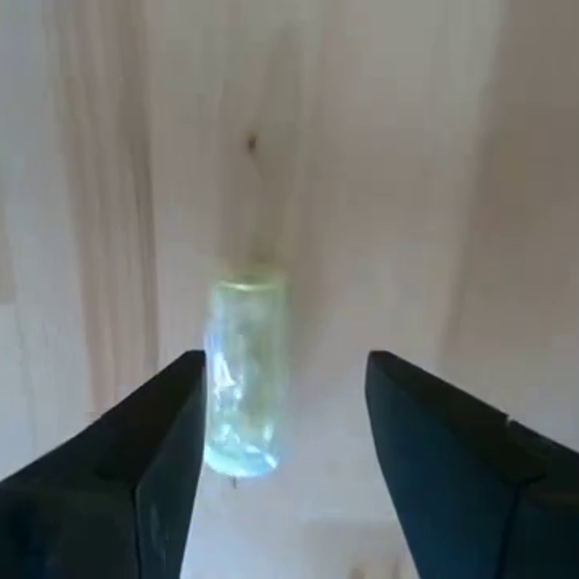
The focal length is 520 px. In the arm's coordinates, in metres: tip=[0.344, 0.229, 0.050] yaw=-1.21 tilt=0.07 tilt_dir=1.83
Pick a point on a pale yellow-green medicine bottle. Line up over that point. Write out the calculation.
Pale yellow-green medicine bottle: pixel (248, 324)
Going straight down, the gripper lands at: (286, 283)
Offset right in the picture ≈ -0.011 m
Offset up in the picture ≈ -0.012 m
Picture right, in the arm's axes = (cos(yaw), sin(yaw)) = (cos(-1.21), sin(-1.21)) = (0.353, -0.936)
Picture up, in the arm's axes = (-sin(yaw), cos(yaw)) = (0.936, 0.353)
Move = offset right × picture right + offset up × picture up = -0.011 × (0.353, -0.936) + (-0.012) × (0.936, 0.353) = (-0.015, 0.006) m
Target = tip + move = (0.344, 0.229) + (-0.015, 0.006) = (0.329, 0.235) m
Length of the move = √((-0.015)² + 0.006²) = 0.016 m
Already lined up (within 0.02 m)? 0.016 < 0.02, so yes
